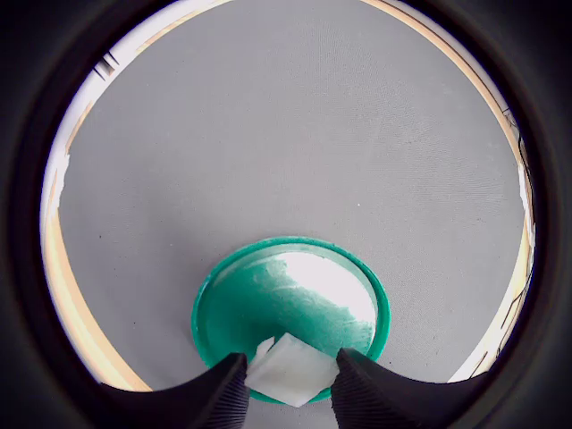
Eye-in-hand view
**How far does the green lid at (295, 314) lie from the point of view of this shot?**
9.5 centimeters or so.

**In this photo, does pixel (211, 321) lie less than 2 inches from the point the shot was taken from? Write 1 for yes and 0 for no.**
0

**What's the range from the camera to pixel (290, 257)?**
The depth is 9.6 centimeters.

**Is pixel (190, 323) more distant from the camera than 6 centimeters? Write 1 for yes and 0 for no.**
1

